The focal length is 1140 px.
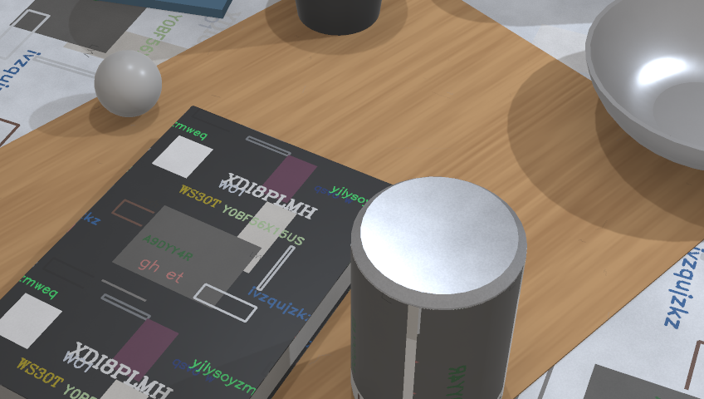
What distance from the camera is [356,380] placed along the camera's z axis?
528mm

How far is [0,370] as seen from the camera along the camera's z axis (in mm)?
533

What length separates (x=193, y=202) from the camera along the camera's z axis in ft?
1.993

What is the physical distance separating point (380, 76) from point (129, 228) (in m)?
0.203

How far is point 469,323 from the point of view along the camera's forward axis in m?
0.462

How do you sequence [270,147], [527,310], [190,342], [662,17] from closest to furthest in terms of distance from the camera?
1. [190,342]
2. [527,310]
3. [270,147]
4. [662,17]

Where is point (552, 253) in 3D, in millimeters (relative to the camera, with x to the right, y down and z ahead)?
(108, 29, 612)

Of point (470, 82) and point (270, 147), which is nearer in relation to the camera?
point (270, 147)

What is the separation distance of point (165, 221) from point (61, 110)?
140mm

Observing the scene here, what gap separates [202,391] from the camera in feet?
1.721

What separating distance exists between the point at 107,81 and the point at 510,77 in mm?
248

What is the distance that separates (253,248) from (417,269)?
0.146 metres

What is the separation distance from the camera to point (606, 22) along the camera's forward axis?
0.685m

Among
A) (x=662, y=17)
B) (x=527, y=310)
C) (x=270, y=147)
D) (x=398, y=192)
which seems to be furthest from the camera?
(x=662, y=17)

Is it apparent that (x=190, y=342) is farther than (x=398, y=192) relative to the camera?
Yes

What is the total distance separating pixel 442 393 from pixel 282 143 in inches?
7.90

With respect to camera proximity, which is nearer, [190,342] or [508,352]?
[508,352]

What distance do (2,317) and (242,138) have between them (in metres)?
0.167

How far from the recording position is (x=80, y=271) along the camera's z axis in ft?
1.884

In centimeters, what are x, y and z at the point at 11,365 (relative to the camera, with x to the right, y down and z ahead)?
(-16.0, 7.8, 53.5)

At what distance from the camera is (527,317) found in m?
0.582

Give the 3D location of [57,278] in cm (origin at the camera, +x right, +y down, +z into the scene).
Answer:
(-14.8, 3.9, 57.1)

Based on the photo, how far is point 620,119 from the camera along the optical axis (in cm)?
62.9
